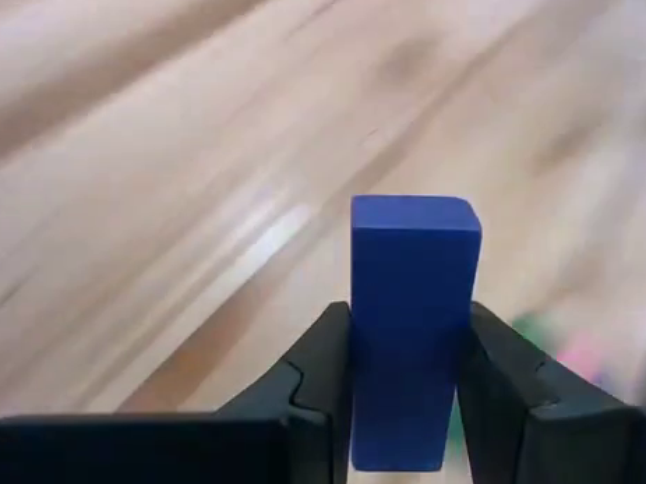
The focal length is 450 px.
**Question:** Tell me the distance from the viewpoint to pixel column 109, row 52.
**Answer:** about 7 in

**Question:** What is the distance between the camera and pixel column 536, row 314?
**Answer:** about 10 in

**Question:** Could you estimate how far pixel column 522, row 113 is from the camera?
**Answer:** about 11 in

